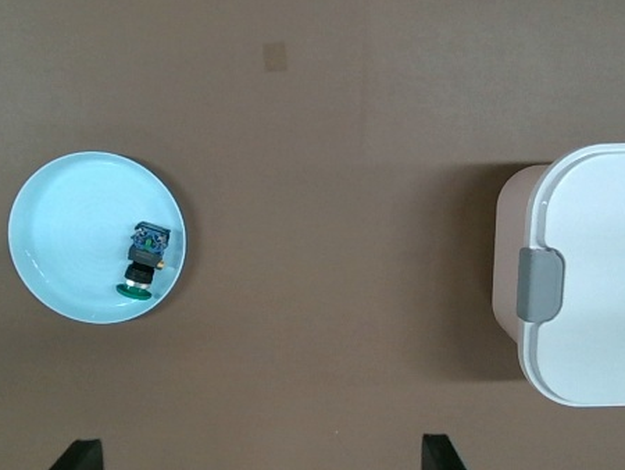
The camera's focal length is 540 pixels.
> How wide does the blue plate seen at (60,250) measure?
7.5in.
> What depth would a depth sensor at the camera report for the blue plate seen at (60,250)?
23.2in.
